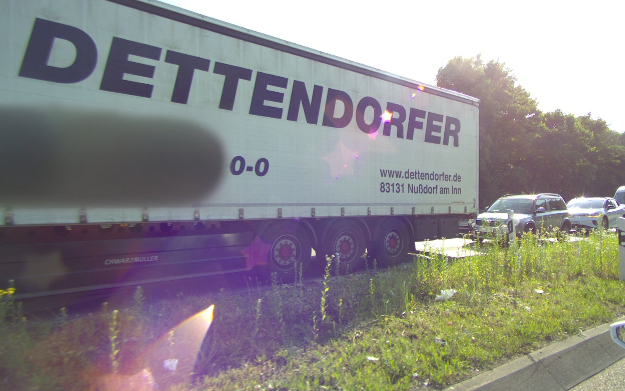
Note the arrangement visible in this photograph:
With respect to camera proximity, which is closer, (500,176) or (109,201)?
(109,201)

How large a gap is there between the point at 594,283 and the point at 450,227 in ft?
10.9

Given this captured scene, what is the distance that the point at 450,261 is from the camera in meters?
5.30

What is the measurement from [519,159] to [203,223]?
4520 centimetres

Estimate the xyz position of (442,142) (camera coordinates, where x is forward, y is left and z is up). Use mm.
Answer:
(7763, -3097, 1284)

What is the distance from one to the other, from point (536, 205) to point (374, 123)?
704 cm

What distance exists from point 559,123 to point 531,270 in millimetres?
44679

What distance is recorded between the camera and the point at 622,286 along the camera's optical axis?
476 centimetres

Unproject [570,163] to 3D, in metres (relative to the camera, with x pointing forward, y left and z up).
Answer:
(39.91, -31.87, 4.17)

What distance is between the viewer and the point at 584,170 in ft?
135

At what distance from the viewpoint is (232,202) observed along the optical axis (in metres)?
4.90

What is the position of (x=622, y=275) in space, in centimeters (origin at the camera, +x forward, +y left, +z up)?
(531, -509, -123)

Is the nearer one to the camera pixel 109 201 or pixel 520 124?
pixel 109 201

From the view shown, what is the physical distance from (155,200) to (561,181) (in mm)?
52763

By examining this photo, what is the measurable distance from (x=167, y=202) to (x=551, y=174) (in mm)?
44352

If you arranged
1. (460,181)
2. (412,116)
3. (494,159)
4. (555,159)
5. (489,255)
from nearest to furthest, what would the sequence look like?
1. (489,255)
2. (412,116)
3. (460,181)
4. (494,159)
5. (555,159)

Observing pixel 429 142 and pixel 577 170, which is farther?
pixel 577 170

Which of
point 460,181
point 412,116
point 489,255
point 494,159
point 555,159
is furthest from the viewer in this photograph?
point 555,159

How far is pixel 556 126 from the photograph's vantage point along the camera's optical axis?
3856cm

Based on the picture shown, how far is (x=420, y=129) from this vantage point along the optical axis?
7250 millimetres

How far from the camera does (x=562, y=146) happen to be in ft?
130

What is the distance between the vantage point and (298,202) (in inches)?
218

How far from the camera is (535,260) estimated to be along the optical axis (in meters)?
5.92
